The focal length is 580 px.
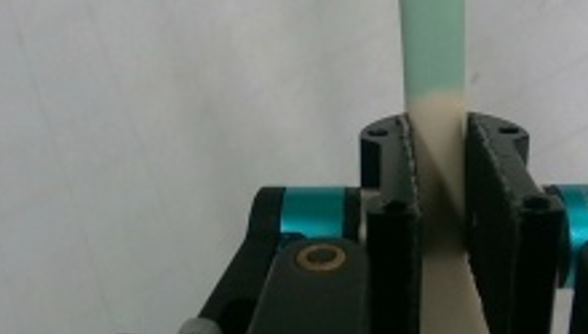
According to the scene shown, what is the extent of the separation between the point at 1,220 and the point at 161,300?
0.055 meters

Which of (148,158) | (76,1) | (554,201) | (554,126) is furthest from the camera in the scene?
(76,1)

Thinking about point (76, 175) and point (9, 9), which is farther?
point (9, 9)

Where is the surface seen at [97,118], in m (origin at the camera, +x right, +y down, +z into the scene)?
(-0.059, -0.015, 0.187)

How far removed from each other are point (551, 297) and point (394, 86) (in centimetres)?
10.7

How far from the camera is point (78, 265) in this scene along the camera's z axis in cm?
17.2

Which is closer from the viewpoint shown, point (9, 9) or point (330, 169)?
point (330, 169)

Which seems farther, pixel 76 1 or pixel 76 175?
pixel 76 1

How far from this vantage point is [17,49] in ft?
0.662

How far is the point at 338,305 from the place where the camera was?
61mm

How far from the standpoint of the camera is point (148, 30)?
0.641 ft

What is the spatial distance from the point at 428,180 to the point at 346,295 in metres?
0.054

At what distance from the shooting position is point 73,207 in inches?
7.02

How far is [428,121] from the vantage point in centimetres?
10.7

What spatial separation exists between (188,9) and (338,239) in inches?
5.63

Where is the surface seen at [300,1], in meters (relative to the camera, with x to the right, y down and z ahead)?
(0.003, -0.054, 0.189)

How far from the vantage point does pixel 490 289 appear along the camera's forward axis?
86mm

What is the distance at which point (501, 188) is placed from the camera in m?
0.079

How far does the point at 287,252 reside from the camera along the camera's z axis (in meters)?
0.071

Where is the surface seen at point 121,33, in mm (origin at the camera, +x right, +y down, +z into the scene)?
(-55, -44, 197)

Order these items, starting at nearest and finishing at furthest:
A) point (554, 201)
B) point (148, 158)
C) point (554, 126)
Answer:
point (554, 201) < point (554, 126) < point (148, 158)

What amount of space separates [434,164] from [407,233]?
39mm

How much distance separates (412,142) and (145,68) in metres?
0.112
